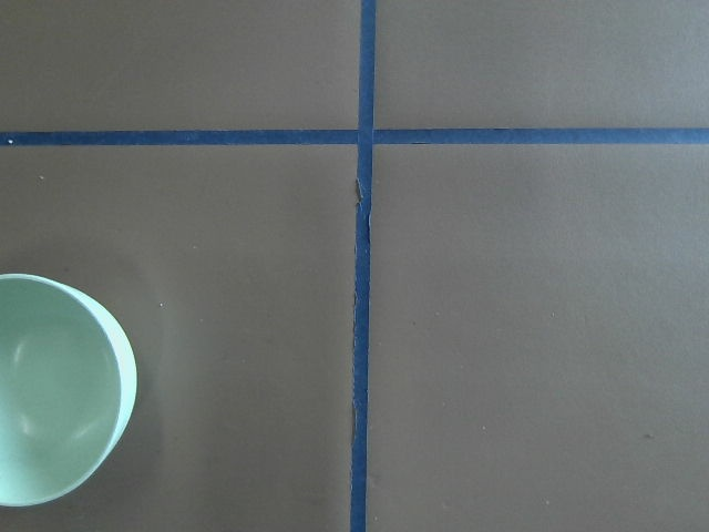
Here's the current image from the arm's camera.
- the spot at (302,377) distance from lens (cm): 34.6
- range to the spot at (520,111) (cm): 33.9
- camera range to the spot at (476,387) (cm): 33.8
- real distance the spot at (302,377) to the spot at (434,49) (cm): 23.8
- the spot at (294,69) distance to camera (cm): 35.0
- depth reading for the spot at (361,370) (cm): 34.3
- depth of the spot at (434,49) (cm): 34.3
- camera depth of the spot at (615,39) (cm): 33.6
